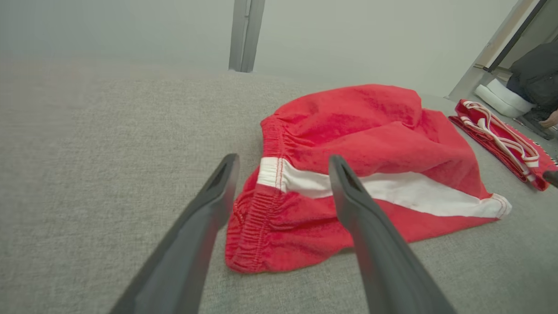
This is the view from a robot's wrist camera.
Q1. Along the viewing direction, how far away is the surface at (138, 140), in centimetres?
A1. Approximately 21.3 cm

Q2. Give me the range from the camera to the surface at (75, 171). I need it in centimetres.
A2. Approximately 17.6 cm

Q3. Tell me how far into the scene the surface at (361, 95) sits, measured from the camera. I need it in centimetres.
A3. Approximately 23.7 cm

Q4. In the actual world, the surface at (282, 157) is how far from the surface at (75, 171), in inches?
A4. Approximately 6.6 in

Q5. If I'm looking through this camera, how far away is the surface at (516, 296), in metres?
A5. Approximately 0.201 m

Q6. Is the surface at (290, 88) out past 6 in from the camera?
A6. Yes

